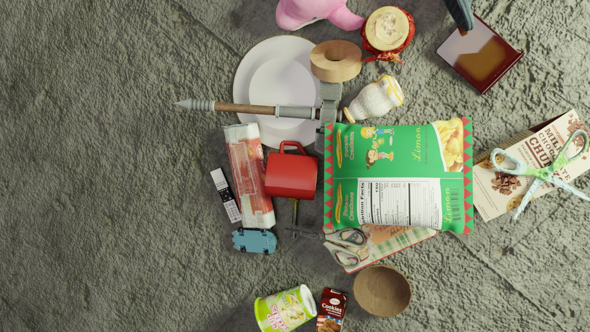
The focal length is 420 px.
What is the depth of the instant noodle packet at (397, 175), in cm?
74.0
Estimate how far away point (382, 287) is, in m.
0.84
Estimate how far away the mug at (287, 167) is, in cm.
83.6
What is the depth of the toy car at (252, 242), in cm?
92.7
